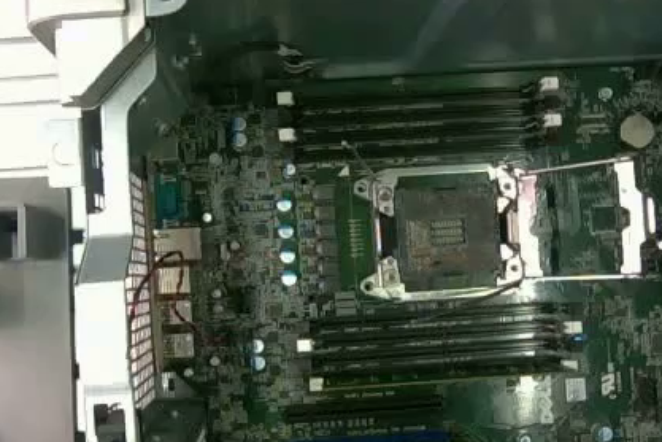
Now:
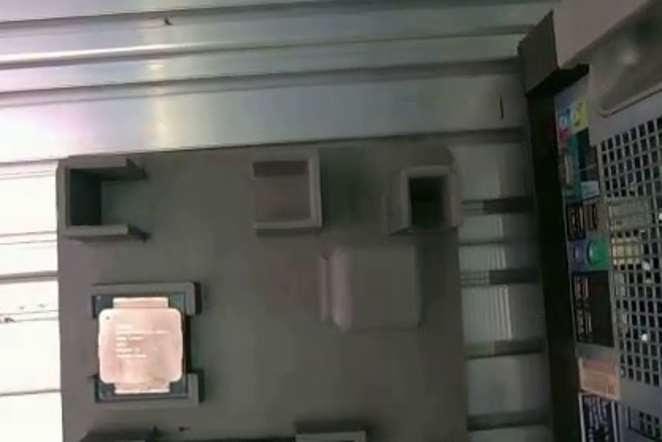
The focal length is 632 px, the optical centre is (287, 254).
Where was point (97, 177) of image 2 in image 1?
out of view
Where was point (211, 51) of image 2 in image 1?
out of view
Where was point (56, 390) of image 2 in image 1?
out of view
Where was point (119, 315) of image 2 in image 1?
out of view
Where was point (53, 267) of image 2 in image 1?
out of view
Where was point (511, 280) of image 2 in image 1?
hidden
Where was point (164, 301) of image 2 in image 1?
out of view
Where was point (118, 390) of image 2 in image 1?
out of view
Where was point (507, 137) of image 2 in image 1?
hidden
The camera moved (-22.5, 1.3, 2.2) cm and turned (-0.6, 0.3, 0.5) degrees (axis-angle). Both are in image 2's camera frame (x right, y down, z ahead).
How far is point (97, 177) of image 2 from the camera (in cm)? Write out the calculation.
Match in image 1: out of view, so can't triangulate
Estimated depth ≈ 32.9 cm
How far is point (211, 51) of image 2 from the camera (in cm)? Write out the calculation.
Match in image 1: out of view, so can't triangulate
Estimated depth ≈ 35.3 cm
